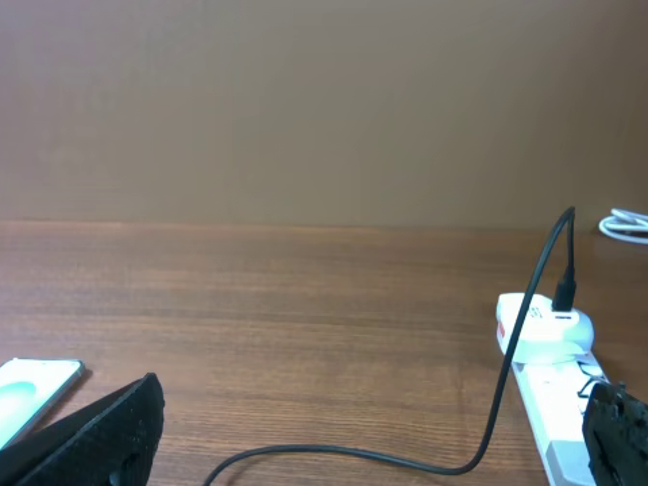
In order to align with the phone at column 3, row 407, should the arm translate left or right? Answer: left
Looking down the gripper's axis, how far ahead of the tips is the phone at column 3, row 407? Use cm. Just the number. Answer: 16.6
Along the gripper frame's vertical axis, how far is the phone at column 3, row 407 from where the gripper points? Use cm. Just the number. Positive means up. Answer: -17.2
